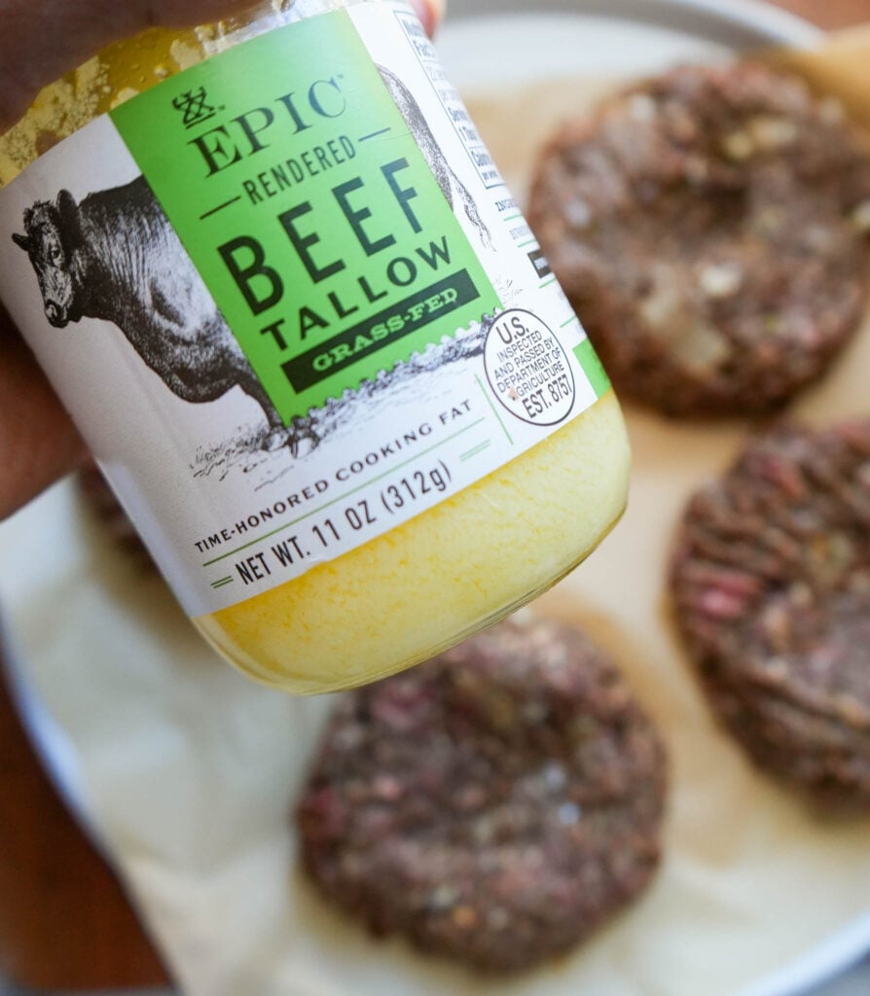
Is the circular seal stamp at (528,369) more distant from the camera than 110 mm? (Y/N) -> Y
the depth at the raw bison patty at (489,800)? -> 39.6 cm
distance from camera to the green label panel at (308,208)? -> 23.3 cm
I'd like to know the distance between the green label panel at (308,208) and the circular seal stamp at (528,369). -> 4.5 cm
